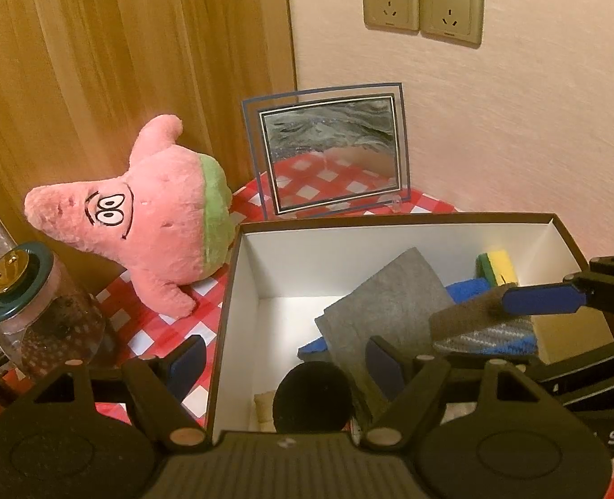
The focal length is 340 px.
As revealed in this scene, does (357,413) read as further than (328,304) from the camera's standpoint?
No

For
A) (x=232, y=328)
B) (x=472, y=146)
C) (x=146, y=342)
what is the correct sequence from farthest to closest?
(x=472, y=146), (x=146, y=342), (x=232, y=328)

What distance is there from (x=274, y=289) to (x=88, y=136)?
0.277 metres

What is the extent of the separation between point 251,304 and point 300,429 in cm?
13.6

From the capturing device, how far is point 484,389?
0.073 m

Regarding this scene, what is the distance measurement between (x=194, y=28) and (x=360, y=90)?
0.231 m

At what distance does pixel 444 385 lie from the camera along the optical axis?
8.3cm

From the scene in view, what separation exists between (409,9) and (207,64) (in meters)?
0.278

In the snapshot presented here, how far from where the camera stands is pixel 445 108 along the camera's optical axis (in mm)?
407

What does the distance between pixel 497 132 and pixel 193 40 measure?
1.348 ft

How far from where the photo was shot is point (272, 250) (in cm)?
32.5

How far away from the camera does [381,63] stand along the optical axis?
427mm

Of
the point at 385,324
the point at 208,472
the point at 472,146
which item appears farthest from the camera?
the point at 472,146

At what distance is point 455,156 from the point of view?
44.2 cm

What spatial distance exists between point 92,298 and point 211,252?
0.470ft

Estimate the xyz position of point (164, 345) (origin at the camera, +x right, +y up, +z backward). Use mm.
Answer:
(-159, -107, -341)

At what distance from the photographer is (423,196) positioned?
0.494 metres

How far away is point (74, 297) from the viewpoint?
263 mm

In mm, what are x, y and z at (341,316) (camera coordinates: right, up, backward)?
(35, -66, -328)

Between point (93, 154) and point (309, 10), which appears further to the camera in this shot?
point (309, 10)

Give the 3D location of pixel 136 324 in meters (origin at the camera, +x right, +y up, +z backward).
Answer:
(-0.206, -0.090, -0.362)

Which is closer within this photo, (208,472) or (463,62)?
(208,472)

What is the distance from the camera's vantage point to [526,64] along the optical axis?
0.292m
